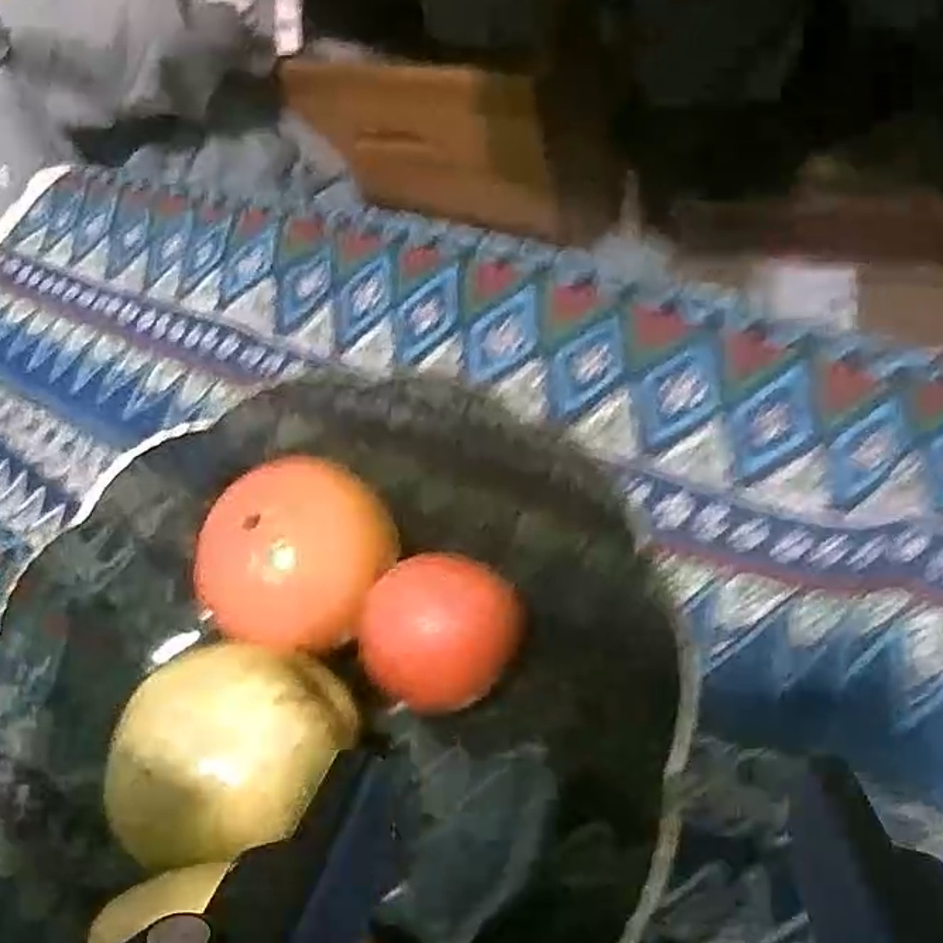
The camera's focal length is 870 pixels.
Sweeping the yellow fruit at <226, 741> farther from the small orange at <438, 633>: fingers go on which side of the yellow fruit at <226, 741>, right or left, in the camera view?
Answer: Right
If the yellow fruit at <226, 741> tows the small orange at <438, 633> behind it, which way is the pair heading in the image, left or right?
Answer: Left
